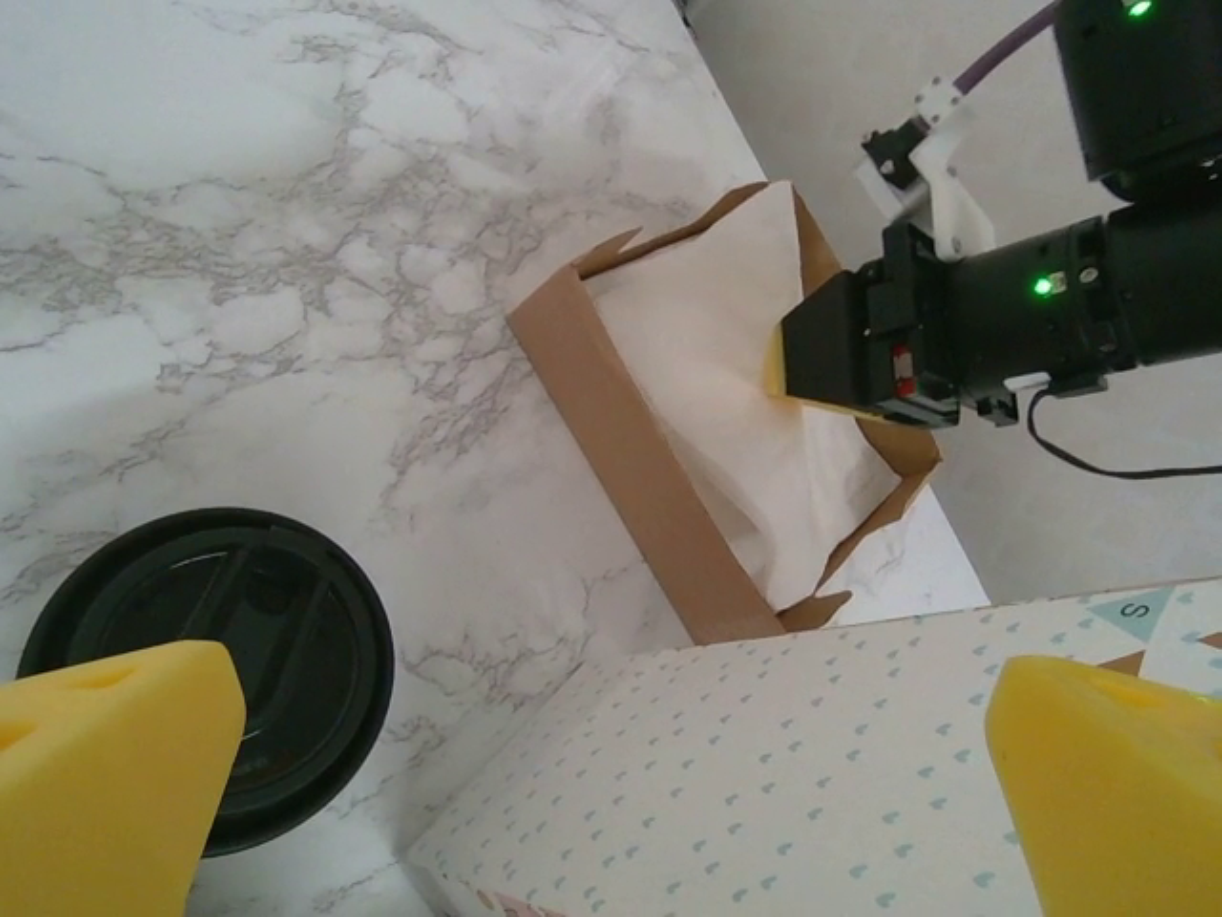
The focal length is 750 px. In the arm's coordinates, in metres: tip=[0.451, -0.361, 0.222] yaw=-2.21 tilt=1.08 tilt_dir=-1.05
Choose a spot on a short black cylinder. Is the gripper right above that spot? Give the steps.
Short black cylinder: at (300, 669)
Going straight down, the gripper lands at: (310, 736)
Error right in the image ~ -0.006 m
Error up in the image ~ 0.017 m
Image right, in the arm's axes = (cos(yaw), sin(yaw)) = (cos(-2.21), sin(-2.21)) = (-0.597, -0.803)
Image up, in the arm's axes = (-sin(yaw), cos(yaw)) = (0.803, -0.597)
Move = error right * image right + error up * image up = -0.006 * (-0.597, -0.803) + 0.017 * (0.803, -0.597) = (0.017, -0.005) m
New position = tip + move = (0.451, -0.361) + (0.017, -0.005) = (0.468, -0.366) m
Distance to move = sqrt(0.017**2 + (-0.005)**2) = 0.018 m
Lined up (within 0.02 m)? 0.018 < 0.02, so yes
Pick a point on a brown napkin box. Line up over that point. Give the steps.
Brown napkin box: at (631, 440)
Going straight down, the gripper lands at: (310, 736)
Error right in the image ~ 0.132 m
Error up in the image ~ 0.138 m
Image right, in the arm's axes = (cos(yaw), sin(yaw)) = (cos(-2.21), sin(-2.21)) = (-0.597, -0.803)
Image up, in the arm's axes = (-sin(yaw), cos(yaw)) = (0.803, -0.597)
Move = error right * image right + error up * image up = 0.132 * (-0.597, -0.803) + 0.138 * (0.803, -0.597) = (0.032, -0.188) m
New position = tip + move = (0.451, -0.361) + (0.032, -0.188) = (0.483, -0.549) m
Distance to move = sqrt(0.032**2 + (-0.188)**2) = 0.191 m
Lined up before moving (within 0.02 m)? 0.191 >= 0.02, so no
